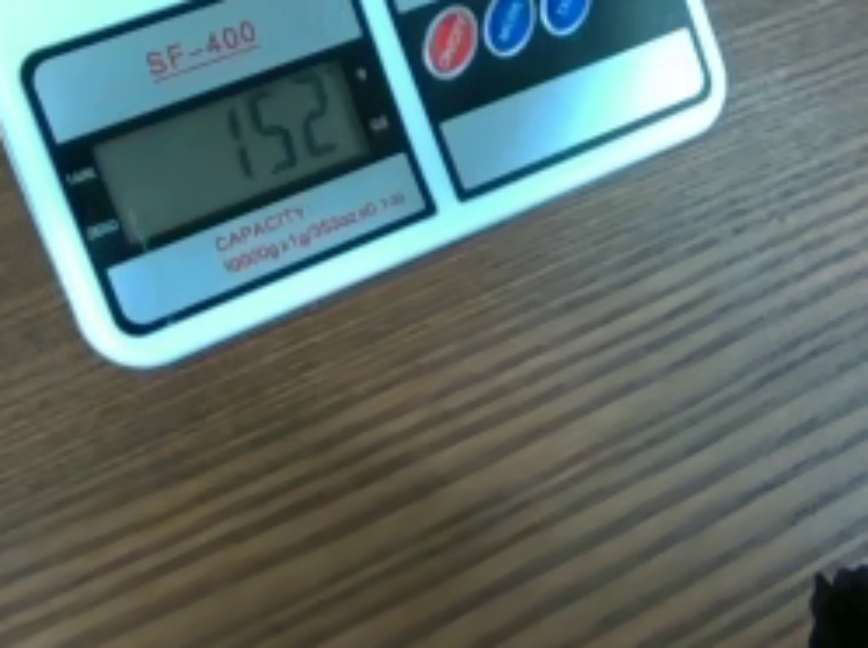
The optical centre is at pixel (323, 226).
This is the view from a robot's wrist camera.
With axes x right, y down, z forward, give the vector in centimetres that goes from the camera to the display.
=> (-0.9, -1.8, 21.9)
